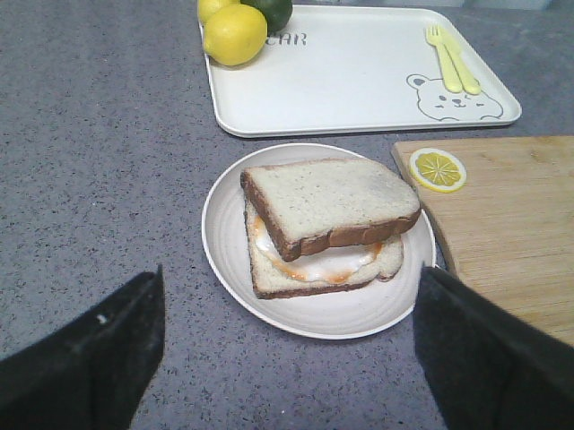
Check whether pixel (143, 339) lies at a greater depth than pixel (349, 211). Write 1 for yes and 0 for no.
0
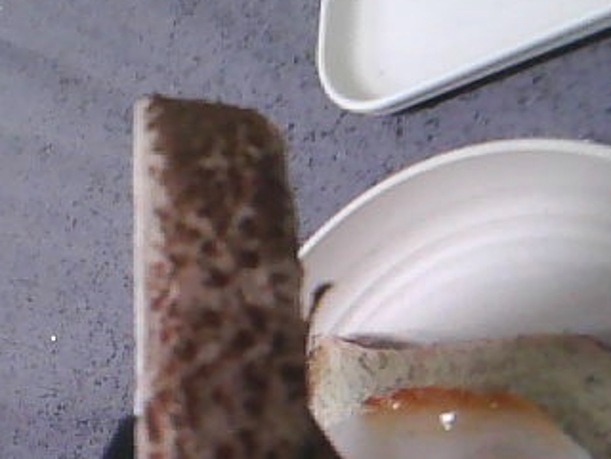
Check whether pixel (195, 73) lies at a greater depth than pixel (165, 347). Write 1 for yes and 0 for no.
1
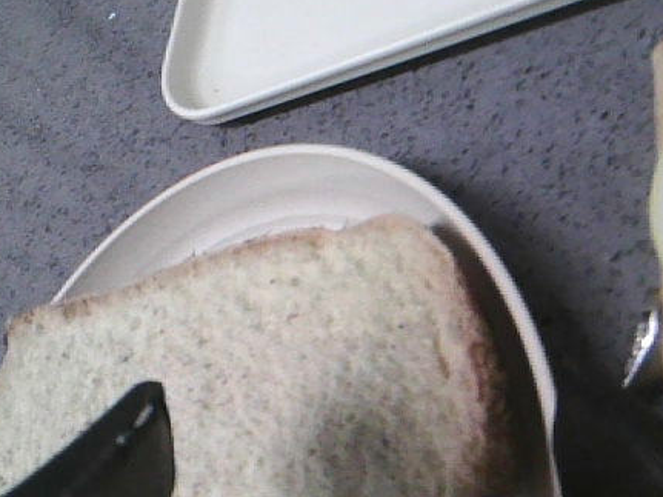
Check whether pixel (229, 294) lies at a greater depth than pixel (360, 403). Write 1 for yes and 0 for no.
1
